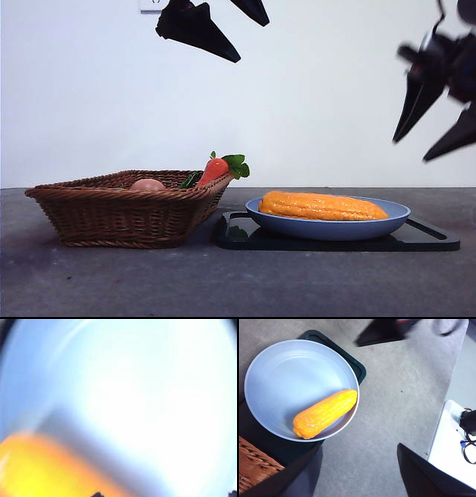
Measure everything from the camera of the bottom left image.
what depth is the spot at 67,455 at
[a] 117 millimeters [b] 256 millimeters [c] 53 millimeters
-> b
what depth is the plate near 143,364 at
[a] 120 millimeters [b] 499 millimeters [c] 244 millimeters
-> c
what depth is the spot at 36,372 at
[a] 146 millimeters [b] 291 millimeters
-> b
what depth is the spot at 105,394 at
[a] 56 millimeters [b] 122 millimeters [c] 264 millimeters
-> c
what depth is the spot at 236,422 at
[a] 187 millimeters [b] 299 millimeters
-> a
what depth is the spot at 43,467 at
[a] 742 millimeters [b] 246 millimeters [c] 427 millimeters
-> b
